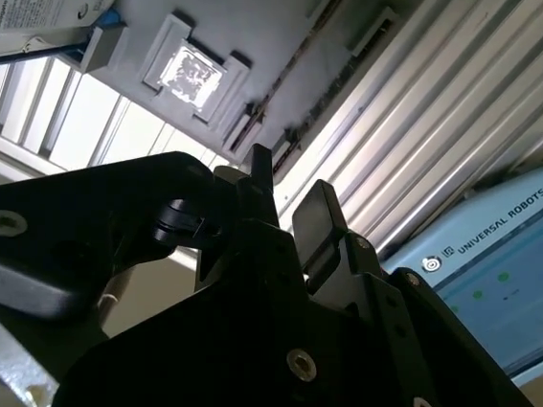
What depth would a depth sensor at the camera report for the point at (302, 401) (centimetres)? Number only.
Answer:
5.7
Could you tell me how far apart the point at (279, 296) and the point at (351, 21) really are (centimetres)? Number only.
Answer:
23.8
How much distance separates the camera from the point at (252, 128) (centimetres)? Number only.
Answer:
28.1
